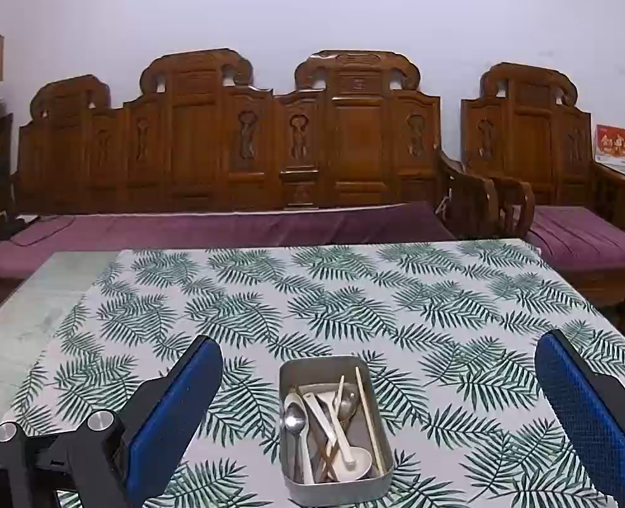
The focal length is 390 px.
1. Please determine how far apart the spot at pixel (x=272, y=136) and the spot at pixel (x=558, y=49) are.
Options: 0.96 metres | 2.10 metres | 1.42 metres
1.42 metres
2. Depth to the spot at pixel (x=71, y=42), please.
Options: 0.71 metres | 1.46 metres | 1.02 metres
1.46 metres
3. How far does the spot at pixel (x=558, y=49) lie from the point of view of this shot?
Options: 2.97 metres | 1.40 metres
1.40 metres
